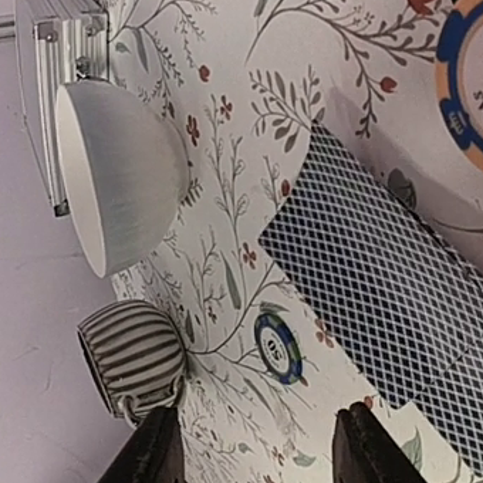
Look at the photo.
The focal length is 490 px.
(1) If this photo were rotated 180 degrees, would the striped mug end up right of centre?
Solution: yes
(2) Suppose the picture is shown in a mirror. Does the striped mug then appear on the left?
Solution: no
